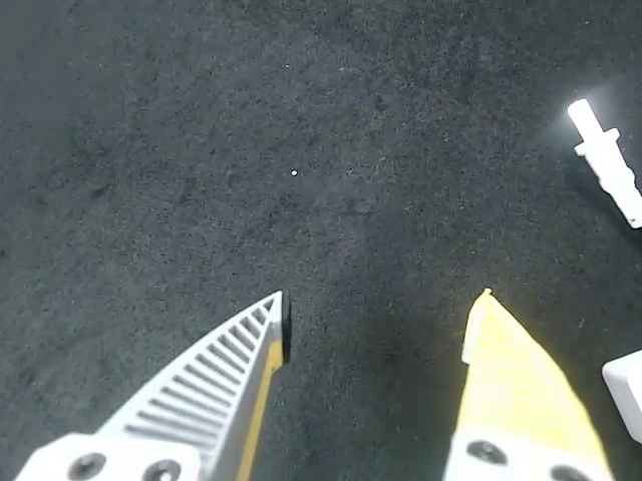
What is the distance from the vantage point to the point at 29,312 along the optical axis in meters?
0.19

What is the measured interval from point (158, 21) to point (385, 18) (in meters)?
0.10

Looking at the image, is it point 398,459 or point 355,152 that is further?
point 355,152

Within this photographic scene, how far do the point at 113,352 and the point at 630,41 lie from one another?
254 mm

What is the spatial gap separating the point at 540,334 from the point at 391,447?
0.07 m

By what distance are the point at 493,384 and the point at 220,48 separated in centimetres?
18.0

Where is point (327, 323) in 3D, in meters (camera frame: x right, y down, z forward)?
(0.007, 0.035, 0.178)

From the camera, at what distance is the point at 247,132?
0.653 ft

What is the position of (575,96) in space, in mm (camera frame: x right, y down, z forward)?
(112, -58, 192)

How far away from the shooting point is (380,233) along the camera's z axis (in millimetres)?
184

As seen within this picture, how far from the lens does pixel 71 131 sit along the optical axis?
0.20 metres

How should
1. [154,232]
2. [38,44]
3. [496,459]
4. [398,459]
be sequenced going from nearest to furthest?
1. [496,459]
2. [398,459]
3. [154,232]
4. [38,44]

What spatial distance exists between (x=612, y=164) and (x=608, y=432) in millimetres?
97

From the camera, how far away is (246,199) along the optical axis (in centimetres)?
19.2

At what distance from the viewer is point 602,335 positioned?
0.17 meters

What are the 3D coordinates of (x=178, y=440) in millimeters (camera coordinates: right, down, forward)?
(-23, 36, 79)

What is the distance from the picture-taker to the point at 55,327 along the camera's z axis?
7.29 inches

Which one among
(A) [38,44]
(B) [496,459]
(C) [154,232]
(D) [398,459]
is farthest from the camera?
(A) [38,44]

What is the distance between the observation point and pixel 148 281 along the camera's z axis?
0.615 ft

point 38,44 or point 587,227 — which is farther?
point 38,44

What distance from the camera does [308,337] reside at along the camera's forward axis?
0.18 meters

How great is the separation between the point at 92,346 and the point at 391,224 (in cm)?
12.9

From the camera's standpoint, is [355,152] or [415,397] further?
[355,152]
